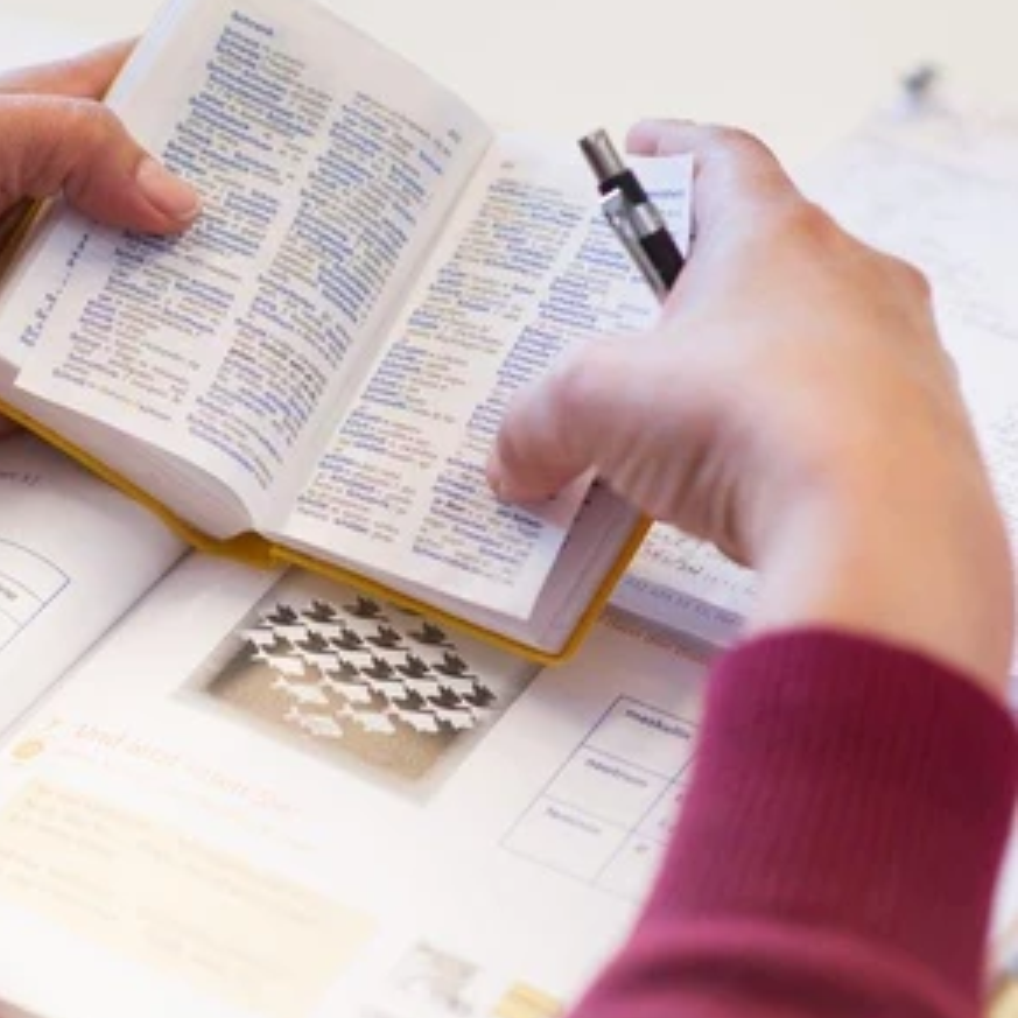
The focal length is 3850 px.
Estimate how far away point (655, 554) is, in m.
0.845
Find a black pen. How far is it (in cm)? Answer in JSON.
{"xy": [634, 215], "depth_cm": 83.3}
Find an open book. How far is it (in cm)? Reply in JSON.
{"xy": [327, 320], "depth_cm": 86.3}
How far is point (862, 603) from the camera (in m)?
0.721
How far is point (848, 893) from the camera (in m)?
0.687
